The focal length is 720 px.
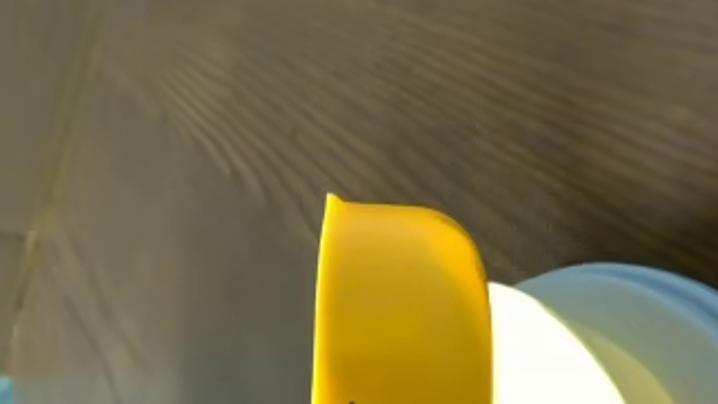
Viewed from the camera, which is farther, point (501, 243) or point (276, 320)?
point (276, 320)

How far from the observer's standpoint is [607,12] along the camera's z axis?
29.4 centimetres

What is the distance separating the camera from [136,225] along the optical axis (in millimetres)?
641

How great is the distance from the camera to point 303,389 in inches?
15.98

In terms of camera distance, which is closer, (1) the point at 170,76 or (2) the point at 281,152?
(2) the point at 281,152

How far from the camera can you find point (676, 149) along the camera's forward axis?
262mm

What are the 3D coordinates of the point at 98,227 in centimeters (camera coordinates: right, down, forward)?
(-27.0, 2.6, 72.4)

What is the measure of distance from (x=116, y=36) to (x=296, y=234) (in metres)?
0.457

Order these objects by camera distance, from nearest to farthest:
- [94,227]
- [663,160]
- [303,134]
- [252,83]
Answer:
[663,160] < [303,134] < [252,83] < [94,227]

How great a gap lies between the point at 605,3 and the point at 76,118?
0.710 meters

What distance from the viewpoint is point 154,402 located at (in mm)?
557

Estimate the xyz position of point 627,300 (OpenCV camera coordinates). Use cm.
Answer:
(8.0, 3.0, 22.4)

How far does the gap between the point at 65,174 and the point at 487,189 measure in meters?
0.669

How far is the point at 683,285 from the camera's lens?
0.749 feet

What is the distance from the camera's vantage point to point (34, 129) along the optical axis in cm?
86.3

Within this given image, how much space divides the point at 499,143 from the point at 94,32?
672 mm

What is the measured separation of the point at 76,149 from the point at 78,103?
0.205 ft

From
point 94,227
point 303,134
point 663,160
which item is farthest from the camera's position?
point 94,227

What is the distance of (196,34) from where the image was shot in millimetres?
606

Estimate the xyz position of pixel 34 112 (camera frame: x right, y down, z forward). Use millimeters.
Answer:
(-398, -111, 855)

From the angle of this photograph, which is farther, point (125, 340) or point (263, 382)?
point (125, 340)

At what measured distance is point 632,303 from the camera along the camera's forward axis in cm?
22.3

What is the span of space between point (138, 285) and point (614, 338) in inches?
18.84
